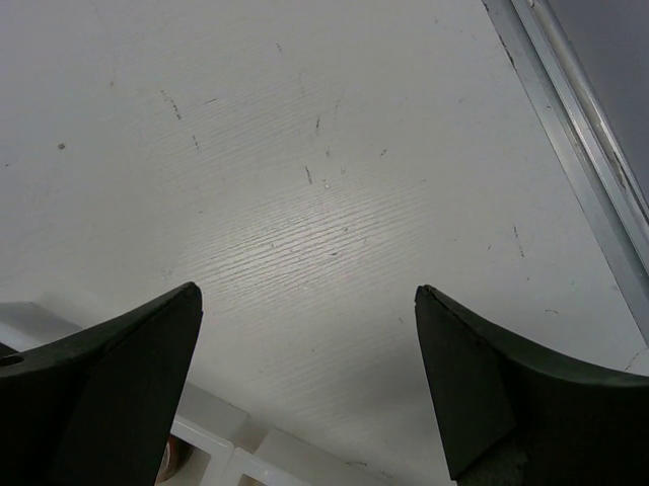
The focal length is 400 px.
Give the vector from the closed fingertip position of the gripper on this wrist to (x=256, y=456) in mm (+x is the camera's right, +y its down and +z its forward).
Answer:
(-35, 109, 89)

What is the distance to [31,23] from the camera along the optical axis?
1.219 ft

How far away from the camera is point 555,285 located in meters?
0.30

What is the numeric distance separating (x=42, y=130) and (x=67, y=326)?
0.18 m

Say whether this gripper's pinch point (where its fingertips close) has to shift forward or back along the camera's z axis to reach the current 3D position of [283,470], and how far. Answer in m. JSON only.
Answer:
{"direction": "forward", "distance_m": 0.087}

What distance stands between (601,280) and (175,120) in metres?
0.37

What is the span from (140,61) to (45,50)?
9.7 centimetres

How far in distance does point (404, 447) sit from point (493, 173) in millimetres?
223

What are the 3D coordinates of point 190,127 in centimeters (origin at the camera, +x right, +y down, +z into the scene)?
(-11.7, -10.6, 34.5)

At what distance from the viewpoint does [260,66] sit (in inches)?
13.51

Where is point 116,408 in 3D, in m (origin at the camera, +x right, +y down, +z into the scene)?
(-0.047, 0.036, 0.088)

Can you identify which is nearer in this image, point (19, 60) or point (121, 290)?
point (121, 290)

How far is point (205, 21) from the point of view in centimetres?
35.3

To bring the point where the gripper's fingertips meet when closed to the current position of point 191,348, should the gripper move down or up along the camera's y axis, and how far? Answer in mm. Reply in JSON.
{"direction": "down", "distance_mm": 18}

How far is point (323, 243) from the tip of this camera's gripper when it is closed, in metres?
0.17

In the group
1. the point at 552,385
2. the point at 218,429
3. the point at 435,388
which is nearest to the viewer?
the point at 552,385

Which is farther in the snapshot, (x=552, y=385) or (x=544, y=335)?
(x=544, y=335)

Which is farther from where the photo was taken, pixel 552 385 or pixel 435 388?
pixel 435 388

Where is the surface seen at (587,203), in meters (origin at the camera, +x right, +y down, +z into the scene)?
(0.205, -0.036, 0.307)

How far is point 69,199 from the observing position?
0.35m

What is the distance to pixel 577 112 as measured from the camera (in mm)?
330

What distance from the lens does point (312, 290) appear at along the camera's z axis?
319mm

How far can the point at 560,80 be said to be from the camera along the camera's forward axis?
33.4 centimetres

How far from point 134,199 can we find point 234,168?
0.09 meters

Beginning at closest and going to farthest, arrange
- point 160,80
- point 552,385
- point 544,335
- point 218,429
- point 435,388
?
point 552,385 < point 435,388 < point 218,429 < point 544,335 < point 160,80

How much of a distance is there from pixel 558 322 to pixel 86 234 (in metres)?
0.39

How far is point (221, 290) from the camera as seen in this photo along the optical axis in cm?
32.7
